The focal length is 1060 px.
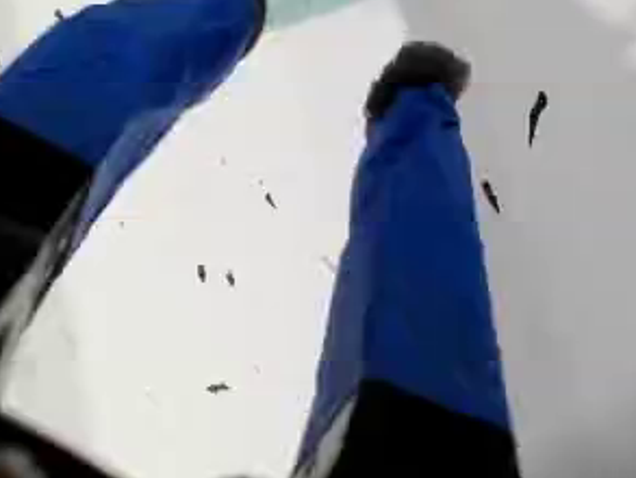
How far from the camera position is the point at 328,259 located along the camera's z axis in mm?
200

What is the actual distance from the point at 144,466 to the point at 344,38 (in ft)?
0.378

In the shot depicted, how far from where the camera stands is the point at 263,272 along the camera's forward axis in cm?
21.4

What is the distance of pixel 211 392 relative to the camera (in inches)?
9.10

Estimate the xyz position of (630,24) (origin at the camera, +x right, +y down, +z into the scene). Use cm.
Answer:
(4.5, -3.1, 14.9)

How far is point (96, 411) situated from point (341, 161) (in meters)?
0.103

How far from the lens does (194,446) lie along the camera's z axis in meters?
0.238

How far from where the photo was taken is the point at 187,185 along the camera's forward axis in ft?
0.744

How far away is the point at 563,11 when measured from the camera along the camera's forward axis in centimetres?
15.6

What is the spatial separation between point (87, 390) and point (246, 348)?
0.058 metres

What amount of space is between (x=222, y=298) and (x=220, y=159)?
0.096ft

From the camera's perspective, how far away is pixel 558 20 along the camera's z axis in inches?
6.18

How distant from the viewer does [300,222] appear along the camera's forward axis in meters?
0.204

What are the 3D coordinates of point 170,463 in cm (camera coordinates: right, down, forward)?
(-3.2, 4.9, 24.4)

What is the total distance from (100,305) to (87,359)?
1.5 cm

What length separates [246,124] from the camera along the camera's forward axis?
211 mm

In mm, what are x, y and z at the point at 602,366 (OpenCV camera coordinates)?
(43, 19, 159)
